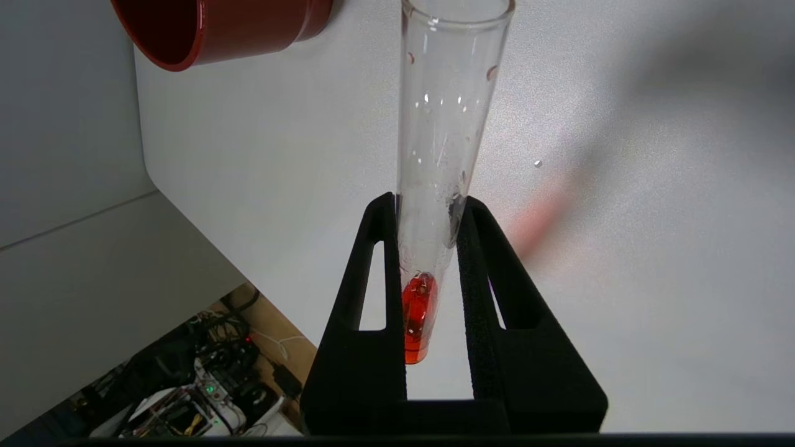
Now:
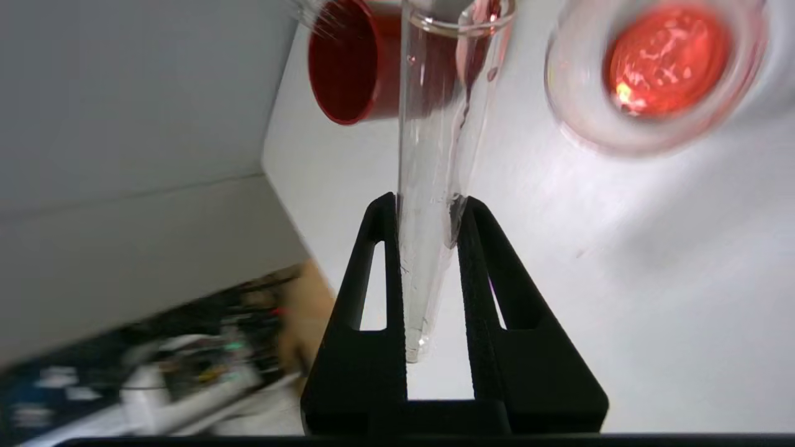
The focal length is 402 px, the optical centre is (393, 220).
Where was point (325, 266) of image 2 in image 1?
[254, 276]
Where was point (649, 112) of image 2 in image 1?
out of view
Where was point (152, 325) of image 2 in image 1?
[114, 394]
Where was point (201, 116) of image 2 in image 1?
[40, 134]
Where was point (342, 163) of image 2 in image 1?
[234, 148]
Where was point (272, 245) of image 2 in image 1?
[205, 271]
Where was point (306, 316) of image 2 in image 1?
[279, 335]
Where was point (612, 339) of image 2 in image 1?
[604, 264]
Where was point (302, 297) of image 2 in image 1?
[269, 317]
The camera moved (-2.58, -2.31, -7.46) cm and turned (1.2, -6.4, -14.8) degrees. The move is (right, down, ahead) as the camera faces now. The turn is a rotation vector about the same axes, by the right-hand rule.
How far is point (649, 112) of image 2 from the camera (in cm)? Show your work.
Same point in image 1: out of view, so can't triangulate
Estimated depth ≈ 22.1 cm
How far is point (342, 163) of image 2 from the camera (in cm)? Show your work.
Same point in image 1: (234, 148)
Lens distortion: small
Without the rotation = (234, 148) rotated by (-1.2, 6.4, 14.8) degrees = (305, 128)
Shift in x = 305 - 342 = -37 px
Pixels from centre = 305 - 393 = -88 px
Depth = (focal length · move right - pixels from centre · move ahead) / shift = (402 · (-2.58) - (-88) · (-7.46)) / (-37) = (-1037.16 - 656.48) / (-37) = -1693.64 / (-37) = 45.8 cm
